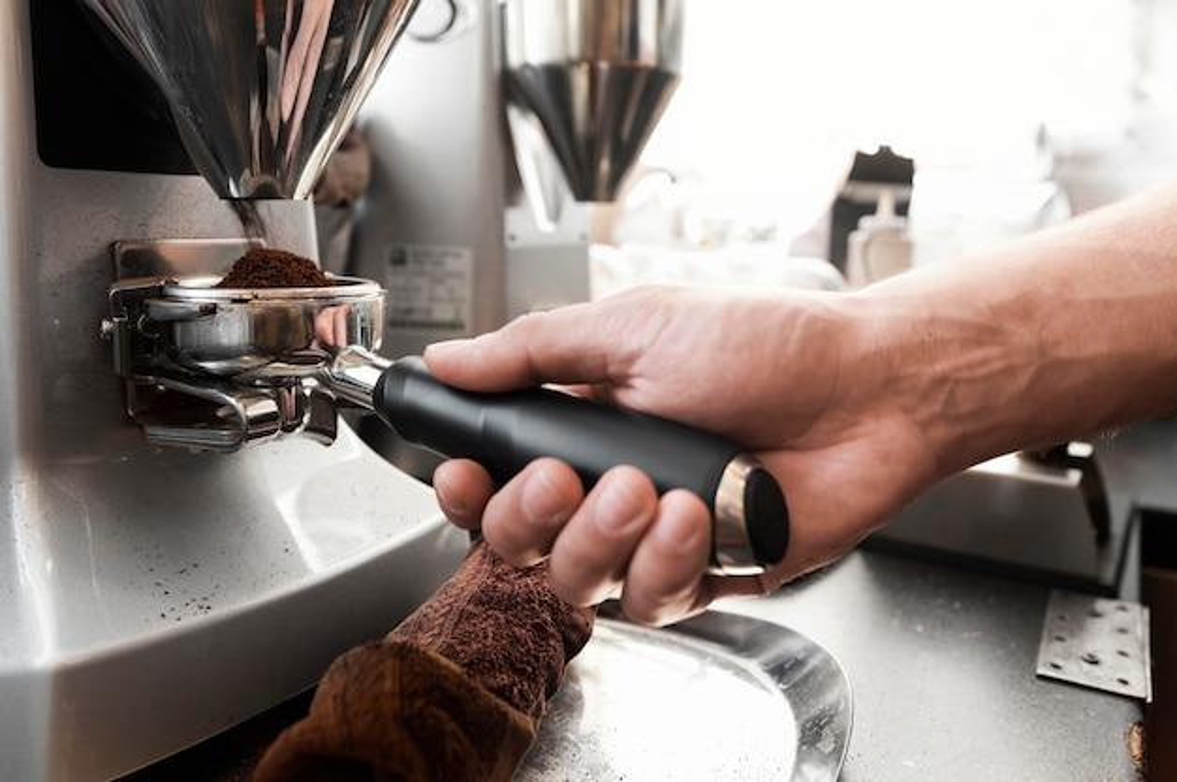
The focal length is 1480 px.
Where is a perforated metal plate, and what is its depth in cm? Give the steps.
Position in the image: (1097, 643)
Opposite edges: (1046, 619), (1151, 672)
Span in pixels = sqrt((1151 - 1046)**2 + (672 - 619)**2) = 118 px
Real span ~ 7.0 cm
Distance = focal length * real span / span in pixels = 1480 * 7.0 / 118 = 87.8 cm
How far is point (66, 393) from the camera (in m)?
0.68
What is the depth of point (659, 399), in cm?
69.2
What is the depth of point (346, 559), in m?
0.73
